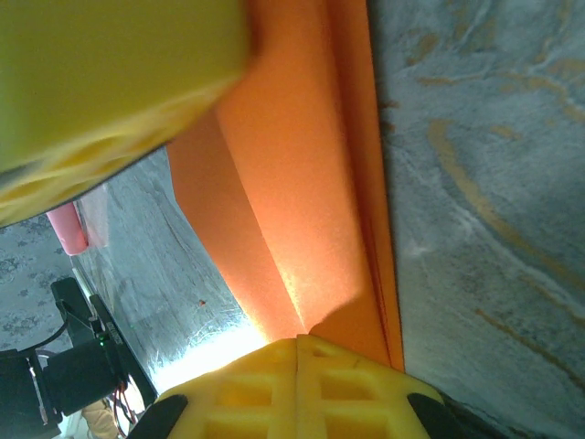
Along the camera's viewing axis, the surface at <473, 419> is 0.061 metres out.
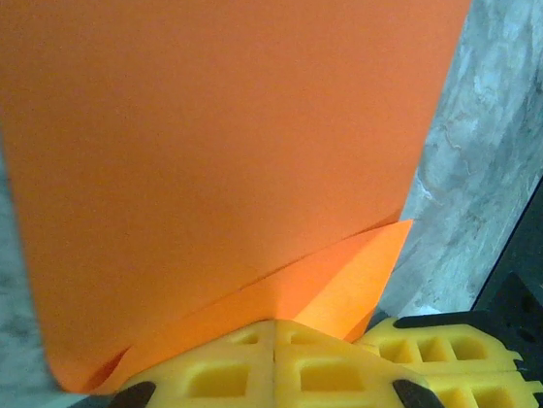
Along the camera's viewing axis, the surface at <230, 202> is 0.065 metres out.
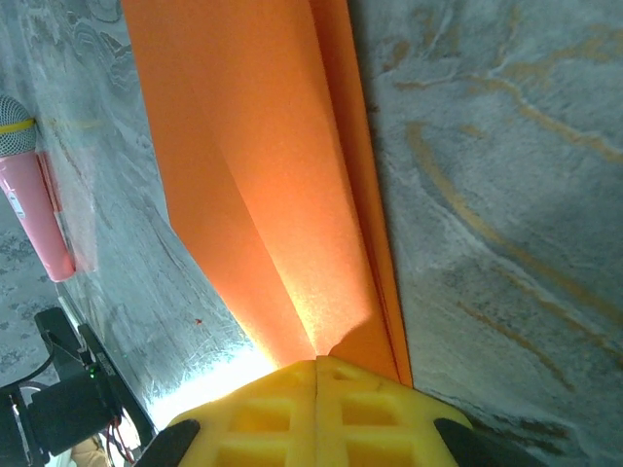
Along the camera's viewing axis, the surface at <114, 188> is 0.197 metres out.
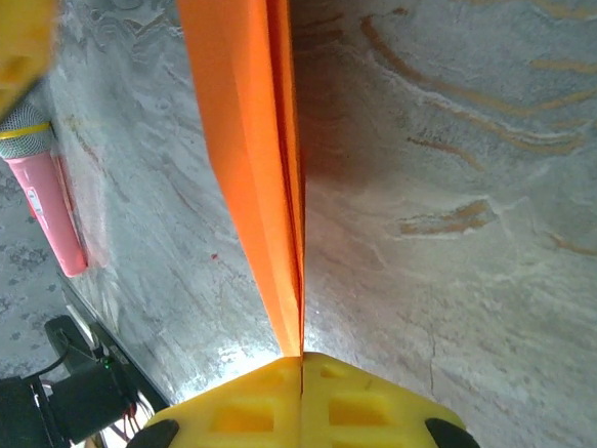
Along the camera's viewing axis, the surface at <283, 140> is 0.082 metres out.
